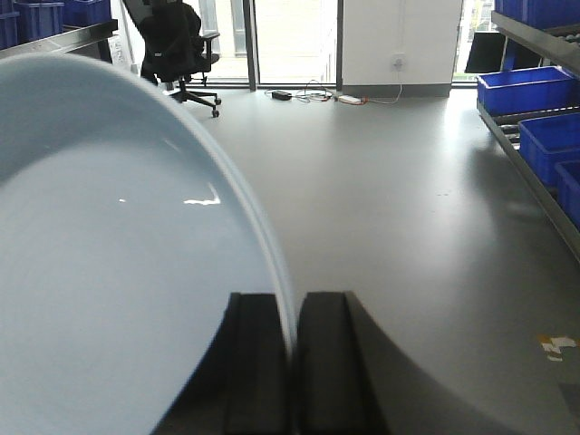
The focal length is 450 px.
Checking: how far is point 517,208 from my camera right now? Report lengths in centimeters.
Its depth is about 213.6 centimeters.

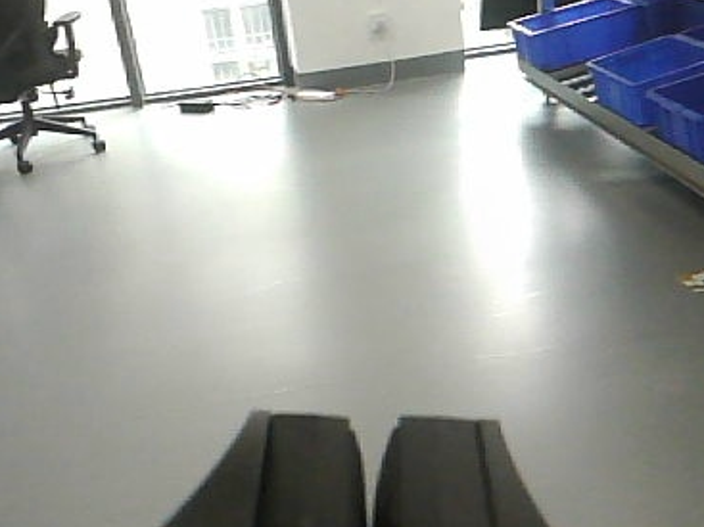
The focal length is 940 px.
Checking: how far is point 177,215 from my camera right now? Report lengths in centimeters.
Its depth is about 331.2 centimeters.

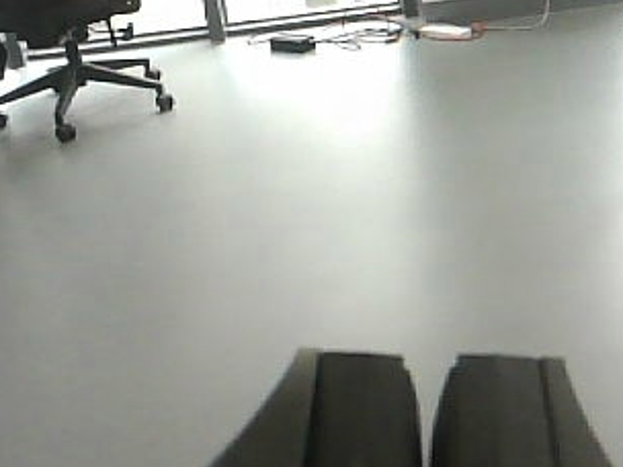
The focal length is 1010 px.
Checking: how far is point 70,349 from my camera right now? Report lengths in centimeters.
Its depth is about 214.8 centimeters.

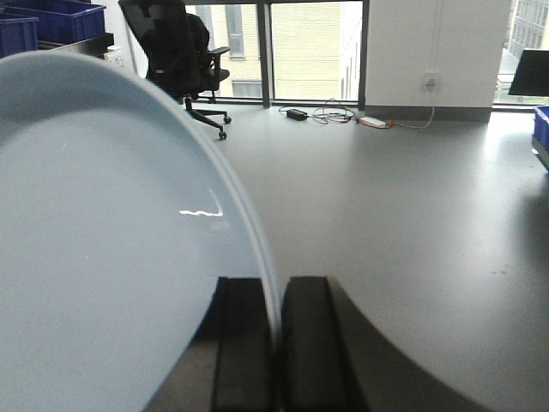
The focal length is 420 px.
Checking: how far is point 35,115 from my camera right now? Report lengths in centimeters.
Its depth is about 15.3 centimeters.

